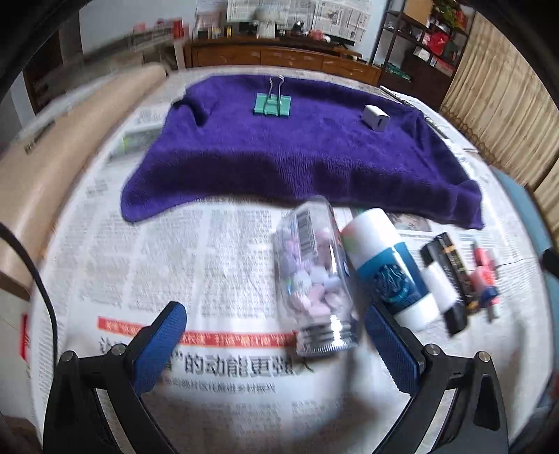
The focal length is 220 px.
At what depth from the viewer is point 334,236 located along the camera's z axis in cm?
10.6

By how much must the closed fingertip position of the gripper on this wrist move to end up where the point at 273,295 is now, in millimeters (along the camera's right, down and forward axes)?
(-1, -4, -9)

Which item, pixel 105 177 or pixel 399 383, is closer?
pixel 399 383

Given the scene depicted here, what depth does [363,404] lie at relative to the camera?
0.09 m

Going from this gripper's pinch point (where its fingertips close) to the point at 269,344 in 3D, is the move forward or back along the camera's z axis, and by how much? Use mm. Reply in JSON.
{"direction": "back", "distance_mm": 24}

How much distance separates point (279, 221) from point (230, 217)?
0.03 metres

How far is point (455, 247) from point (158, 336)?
24.6 cm

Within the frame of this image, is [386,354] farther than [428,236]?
No

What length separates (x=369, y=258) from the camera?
0.11m

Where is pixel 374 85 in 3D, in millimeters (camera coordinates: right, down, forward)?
(969, -1558, 1538)

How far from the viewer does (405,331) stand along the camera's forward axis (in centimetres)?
7.6

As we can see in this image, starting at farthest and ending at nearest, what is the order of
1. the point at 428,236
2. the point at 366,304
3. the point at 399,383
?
the point at 428,236 → the point at 366,304 → the point at 399,383

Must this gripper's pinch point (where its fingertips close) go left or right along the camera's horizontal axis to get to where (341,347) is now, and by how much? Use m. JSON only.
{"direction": "right", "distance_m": 0.029}

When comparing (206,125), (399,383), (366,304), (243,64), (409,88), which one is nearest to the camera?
(399,383)

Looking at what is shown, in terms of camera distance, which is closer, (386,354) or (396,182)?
(386,354)

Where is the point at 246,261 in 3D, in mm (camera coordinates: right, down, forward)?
(-18, 11, 130)

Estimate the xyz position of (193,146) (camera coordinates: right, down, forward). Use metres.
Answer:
(-0.057, -0.066, 0.129)

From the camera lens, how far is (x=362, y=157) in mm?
195

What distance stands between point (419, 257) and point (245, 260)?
5.32 inches

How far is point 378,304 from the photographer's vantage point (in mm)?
98

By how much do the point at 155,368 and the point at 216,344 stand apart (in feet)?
0.13

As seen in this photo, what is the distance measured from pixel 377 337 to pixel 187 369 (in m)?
0.10

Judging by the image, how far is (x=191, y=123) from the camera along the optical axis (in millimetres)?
167

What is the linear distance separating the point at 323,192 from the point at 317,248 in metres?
0.06

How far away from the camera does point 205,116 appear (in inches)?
7.59

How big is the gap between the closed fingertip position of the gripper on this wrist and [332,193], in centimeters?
8.4

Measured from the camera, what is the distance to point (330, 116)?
237mm
